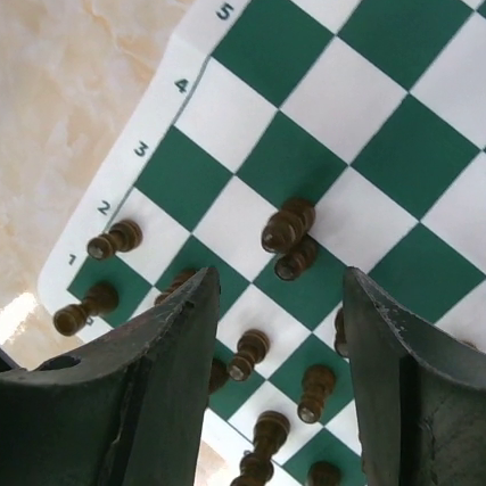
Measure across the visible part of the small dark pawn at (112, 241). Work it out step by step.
Physical span ~ 2.7 cm
Opposite edges: (89, 253), (139, 228)
Span in pixels = sqrt((139 - 89)**2 + (253 - 228)**2) = 56 px
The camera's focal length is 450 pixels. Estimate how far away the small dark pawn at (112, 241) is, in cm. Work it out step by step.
Depth = focal length * physical span / span in pixels = 450 * 2.7 / 56 = 21.7 cm
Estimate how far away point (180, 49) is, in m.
0.193
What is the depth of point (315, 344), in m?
0.213
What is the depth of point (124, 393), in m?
0.060
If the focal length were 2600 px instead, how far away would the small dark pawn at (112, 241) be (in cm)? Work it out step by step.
Depth = focal length * physical span / span in pixels = 2600 * 2.7 / 56 = 125.4 cm
